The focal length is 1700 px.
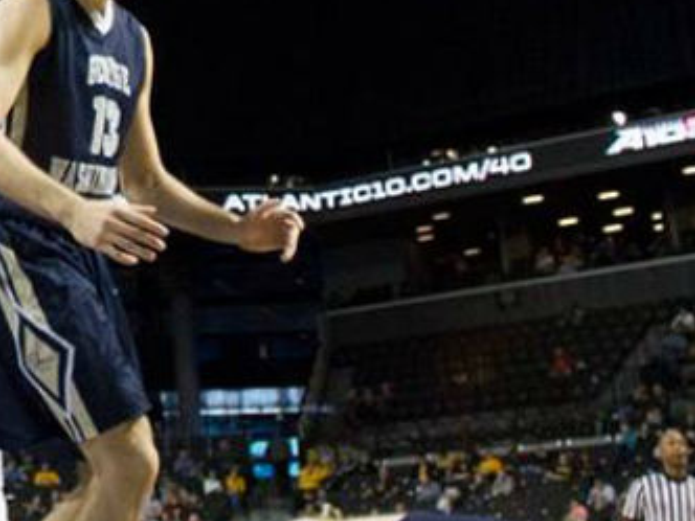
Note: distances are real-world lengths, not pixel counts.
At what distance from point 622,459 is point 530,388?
467 cm

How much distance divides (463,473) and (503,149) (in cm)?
528

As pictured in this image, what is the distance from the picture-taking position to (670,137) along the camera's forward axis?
23.4 metres

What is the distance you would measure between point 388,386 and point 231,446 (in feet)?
10.7

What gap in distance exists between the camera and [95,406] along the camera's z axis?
3.76 meters

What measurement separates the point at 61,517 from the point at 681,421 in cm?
1842

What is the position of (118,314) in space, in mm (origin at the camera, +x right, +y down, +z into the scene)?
(-533, 129, 3952)

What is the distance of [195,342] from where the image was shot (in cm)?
3045

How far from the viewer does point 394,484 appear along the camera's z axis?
21.5m

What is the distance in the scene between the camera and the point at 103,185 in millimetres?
4172

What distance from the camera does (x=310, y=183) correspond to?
26.0 meters

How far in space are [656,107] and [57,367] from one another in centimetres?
2244

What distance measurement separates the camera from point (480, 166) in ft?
80.1

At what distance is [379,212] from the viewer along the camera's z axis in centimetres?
2603

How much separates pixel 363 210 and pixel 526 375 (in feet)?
10.9

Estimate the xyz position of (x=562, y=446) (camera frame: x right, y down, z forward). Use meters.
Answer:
(2.59, 2.28, 21.77)

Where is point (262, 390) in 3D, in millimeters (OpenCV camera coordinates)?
(-1625, 2466, 32603)

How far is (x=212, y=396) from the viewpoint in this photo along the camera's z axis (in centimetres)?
3152
